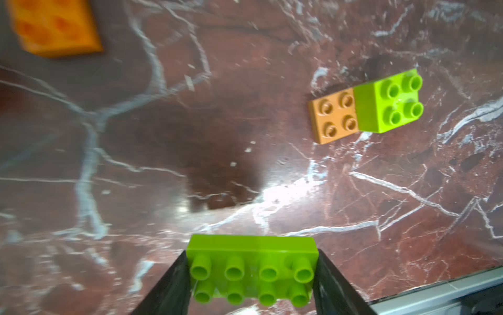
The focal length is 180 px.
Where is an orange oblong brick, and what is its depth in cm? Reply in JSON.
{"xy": [332, 112], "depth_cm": 12.9}
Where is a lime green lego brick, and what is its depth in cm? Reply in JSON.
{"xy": [264, 268], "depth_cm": 8.1}
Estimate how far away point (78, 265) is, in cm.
13.0
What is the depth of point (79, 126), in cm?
11.4
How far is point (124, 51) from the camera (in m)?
0.11
